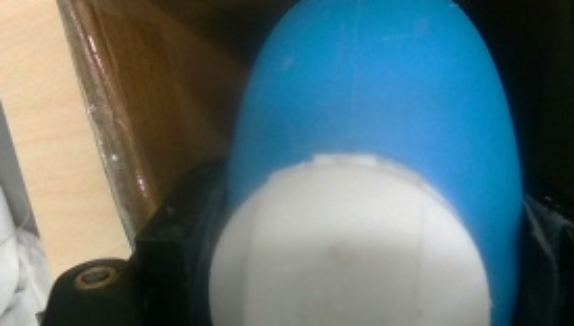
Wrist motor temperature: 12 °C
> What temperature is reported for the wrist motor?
The wrist motor temperature is reported as 12 °C.
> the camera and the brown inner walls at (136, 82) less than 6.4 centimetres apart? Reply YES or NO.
NO
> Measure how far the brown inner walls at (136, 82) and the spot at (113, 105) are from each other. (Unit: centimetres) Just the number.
1.0
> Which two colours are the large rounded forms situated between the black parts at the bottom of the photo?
Blue and white
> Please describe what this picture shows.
The picture shows a close view of a large, smooth blue rounded form with a white rounded form in front of it, flanked by black parts, with a brown box wall and a pale wood-like surface on the left.
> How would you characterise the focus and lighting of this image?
The image is soft and somewhat blurry, with uneven lighting and dark shadows.
